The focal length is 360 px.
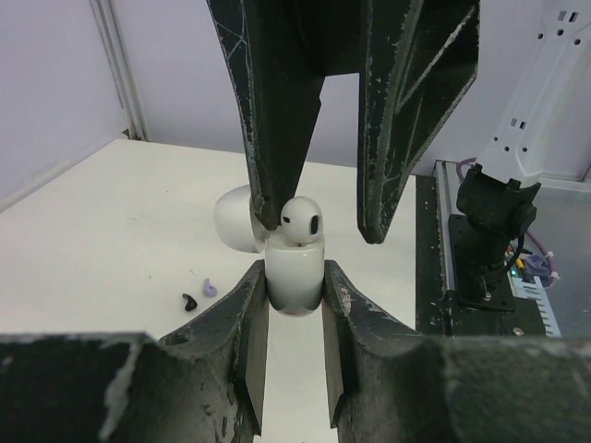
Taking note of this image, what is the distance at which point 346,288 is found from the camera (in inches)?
4.33

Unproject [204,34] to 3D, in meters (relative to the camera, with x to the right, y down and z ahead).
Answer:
(-0.201, -0.387, 0.742)

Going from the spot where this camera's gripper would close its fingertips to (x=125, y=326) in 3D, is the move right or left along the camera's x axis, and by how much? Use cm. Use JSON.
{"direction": "left", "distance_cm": 21.2}

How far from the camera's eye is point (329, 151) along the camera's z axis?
0.83m

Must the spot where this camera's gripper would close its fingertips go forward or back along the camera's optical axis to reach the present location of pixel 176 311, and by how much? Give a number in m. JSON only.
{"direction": "forward", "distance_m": 0.305}

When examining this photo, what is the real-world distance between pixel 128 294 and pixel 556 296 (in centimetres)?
56.9

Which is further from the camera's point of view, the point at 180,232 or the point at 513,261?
the point at 180,232

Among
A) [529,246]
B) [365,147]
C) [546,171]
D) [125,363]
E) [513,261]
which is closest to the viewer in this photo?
[125,363]

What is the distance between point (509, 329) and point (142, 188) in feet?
2.09

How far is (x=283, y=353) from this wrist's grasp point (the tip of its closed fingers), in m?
0.29

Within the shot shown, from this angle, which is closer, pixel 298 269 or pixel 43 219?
pixel 298 269

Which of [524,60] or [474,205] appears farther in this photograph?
[524,60]

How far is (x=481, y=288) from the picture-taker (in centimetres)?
47.4

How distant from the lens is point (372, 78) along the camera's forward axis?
93 millimetres

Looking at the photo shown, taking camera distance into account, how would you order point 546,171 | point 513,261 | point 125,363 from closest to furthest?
point 125,363 < point 513,261 < point 546,171

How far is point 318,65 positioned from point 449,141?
686 mm

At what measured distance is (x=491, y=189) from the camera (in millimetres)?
434

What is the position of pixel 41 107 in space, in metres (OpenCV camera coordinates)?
(-0.487, -0.212, 0.667)

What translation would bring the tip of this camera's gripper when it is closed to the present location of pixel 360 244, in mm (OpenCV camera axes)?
(95, 17, 413)

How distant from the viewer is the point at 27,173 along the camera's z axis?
66.1 cm

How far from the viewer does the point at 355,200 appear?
65.8cm

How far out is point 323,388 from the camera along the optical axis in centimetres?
37.6

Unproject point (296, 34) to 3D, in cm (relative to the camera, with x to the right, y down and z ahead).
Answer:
(-0.2, -6.7, 12.9)

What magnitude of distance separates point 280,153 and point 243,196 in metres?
0.02

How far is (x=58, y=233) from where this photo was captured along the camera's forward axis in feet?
1.88

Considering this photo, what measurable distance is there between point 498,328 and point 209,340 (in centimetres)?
45.6

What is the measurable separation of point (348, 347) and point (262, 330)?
0.153 feet
